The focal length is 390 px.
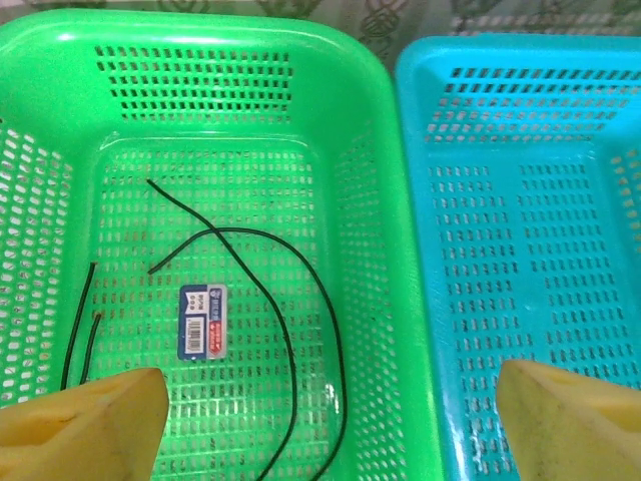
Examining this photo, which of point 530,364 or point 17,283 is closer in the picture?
point 530,364

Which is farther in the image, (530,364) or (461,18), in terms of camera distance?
(461,18)

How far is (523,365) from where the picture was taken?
8.5 centimetres

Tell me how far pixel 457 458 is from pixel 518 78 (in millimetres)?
262

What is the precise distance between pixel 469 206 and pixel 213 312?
0.23 meters

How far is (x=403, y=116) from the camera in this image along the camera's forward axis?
0.24 metres

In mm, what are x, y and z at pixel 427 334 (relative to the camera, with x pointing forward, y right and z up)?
(212, 56, -51)

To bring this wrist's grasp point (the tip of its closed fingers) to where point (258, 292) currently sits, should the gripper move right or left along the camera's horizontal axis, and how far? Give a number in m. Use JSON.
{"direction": "left", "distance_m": 0.052}

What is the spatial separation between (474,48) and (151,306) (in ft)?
0.96

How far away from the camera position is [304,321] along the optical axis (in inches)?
11.82

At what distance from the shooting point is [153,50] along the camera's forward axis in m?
0.26

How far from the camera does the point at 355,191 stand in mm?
285

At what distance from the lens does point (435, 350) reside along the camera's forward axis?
0.679 ft

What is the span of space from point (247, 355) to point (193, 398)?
1.87 inches

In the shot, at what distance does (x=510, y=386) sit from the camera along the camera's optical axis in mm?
86

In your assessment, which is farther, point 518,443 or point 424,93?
point 424,93

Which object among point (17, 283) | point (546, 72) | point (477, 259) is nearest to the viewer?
point (17, 283)

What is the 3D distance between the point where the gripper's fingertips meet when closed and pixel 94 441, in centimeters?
4.9

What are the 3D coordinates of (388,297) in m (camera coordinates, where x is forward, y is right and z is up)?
(0.233, 0.038, -0.033)

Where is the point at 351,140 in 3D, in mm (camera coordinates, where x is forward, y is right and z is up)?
(288, 20, 74)

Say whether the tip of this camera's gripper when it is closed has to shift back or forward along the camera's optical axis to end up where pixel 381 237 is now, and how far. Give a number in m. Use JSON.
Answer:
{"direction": "forward", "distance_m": 0.151}

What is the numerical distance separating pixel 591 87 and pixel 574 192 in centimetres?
9.7

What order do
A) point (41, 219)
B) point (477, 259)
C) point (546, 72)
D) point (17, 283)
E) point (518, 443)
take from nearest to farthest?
point (518, 443) < point (17, 283) < point (41, 219) < point (546, 72) < point (477, 259)

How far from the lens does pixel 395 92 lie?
25.2 cm

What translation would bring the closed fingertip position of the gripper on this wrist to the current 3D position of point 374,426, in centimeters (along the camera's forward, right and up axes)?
(15.4, 3.0, -8.4)

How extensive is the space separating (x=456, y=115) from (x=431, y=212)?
0.13 m

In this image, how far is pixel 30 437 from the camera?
0.07m
